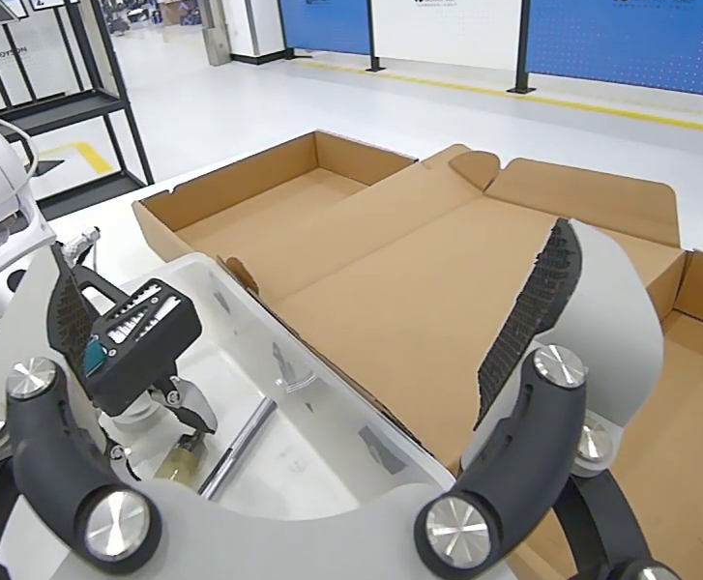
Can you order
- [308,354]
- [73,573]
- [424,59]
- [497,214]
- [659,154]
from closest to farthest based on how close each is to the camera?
1. [73,573]
2. [308,354]
3. [497,214]
4. [659,154]
5. [424,59]

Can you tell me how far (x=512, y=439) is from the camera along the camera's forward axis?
75 mm

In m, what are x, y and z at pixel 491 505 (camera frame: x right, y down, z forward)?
(0.018, 0.030, 0.070)

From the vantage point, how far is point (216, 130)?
3.061 m

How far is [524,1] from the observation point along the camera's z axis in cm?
281.7

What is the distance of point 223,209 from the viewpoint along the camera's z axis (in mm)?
672

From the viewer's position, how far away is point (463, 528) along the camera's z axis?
0.066 meters

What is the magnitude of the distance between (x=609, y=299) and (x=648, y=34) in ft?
10.298

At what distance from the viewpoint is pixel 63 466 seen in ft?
0.229

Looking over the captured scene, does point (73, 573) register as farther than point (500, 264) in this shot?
No

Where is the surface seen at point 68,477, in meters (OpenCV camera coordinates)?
(-0.041, 0.028, 0.069)

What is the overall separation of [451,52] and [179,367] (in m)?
3.564

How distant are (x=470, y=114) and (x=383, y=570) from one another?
3.047m

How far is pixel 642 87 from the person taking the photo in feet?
8.623

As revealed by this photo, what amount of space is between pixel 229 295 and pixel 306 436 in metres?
0.127

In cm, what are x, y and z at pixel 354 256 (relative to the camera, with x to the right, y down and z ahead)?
(-0.3, -2.7, 47.8)

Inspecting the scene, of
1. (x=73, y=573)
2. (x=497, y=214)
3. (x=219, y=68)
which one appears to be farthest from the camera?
(x=219, y=68)

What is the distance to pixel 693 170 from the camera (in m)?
2.042

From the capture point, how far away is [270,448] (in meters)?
0.375

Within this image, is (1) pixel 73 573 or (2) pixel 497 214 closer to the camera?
(1) pixel 73 573

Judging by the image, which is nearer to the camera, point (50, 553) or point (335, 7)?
point (50, 553)

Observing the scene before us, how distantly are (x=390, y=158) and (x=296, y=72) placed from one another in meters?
3.910

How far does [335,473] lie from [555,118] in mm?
2777
